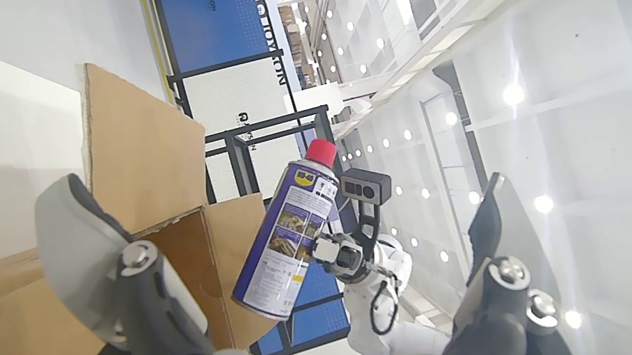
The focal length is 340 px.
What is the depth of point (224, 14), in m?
3.134
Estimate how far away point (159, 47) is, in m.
3.035
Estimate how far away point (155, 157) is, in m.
0.299
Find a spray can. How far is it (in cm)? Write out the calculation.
Location: (268, 285)
Edges: (257, 313), (326, 141)
Apparent size = √((326 − 257)² + (313 − 141)²) = 185 px
Actual size ≈ 19.4 cm
Depth = focal length × actual size ÷ apparent size = 340 × 19.4 ÷ 185 = 35.7 cm
